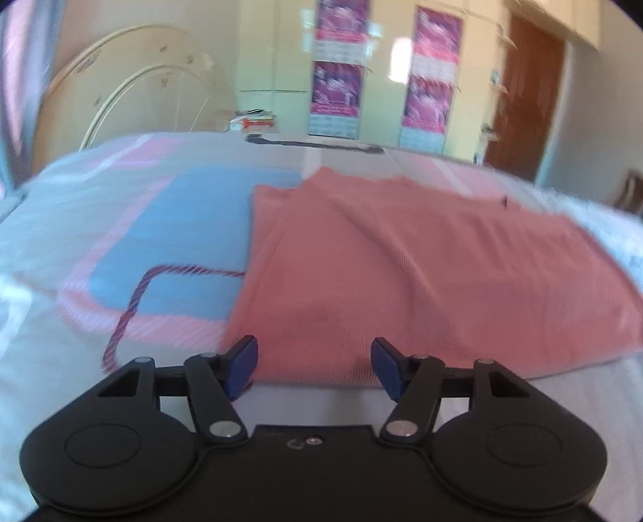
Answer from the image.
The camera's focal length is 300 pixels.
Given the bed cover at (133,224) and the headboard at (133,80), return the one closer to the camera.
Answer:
bed cover
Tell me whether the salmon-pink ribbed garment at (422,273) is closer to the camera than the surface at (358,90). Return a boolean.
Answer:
true
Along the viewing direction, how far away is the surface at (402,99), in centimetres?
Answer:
203.2
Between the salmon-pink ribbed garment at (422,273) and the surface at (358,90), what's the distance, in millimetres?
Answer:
2312
